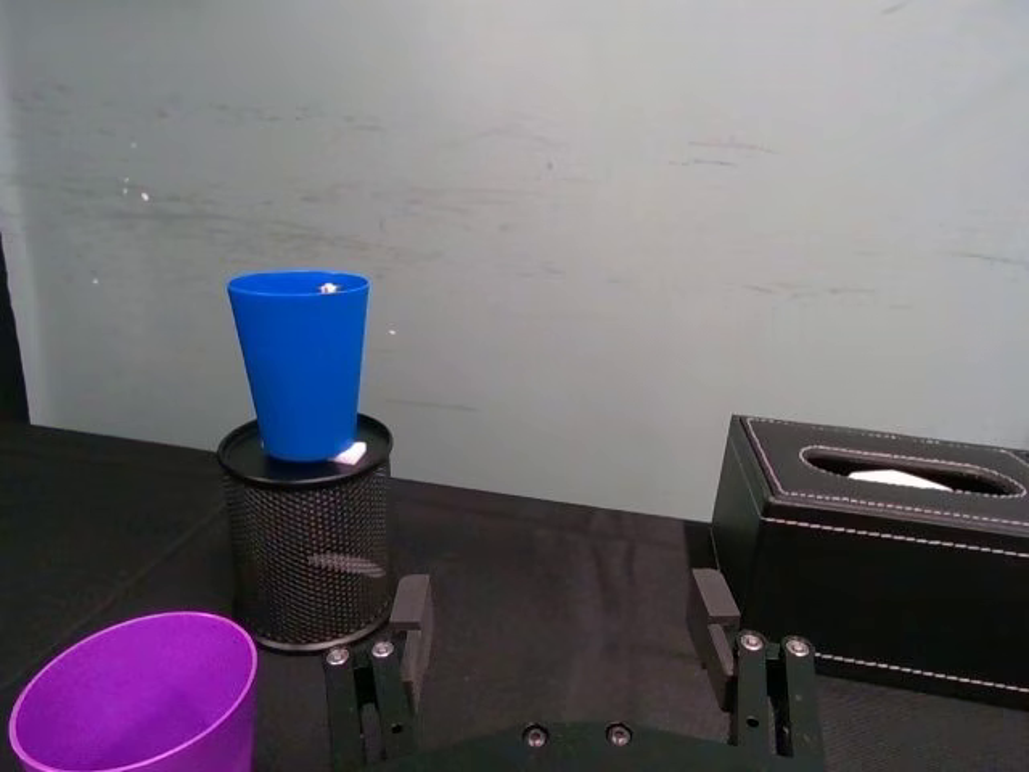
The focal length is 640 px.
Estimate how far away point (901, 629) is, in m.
0.30
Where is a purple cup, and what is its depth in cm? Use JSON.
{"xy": [151, 695], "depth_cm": 21.3}
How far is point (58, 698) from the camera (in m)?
0.19
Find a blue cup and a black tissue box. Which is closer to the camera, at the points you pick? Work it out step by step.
Blue cup: at (298, 317), depth: about 26.3 cm
Black tissue box: at (902, 579), depth: about 29.5 cm
Comparison: 26.3 < 29.5
Closer to the camera: blue cup
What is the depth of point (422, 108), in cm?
70.1
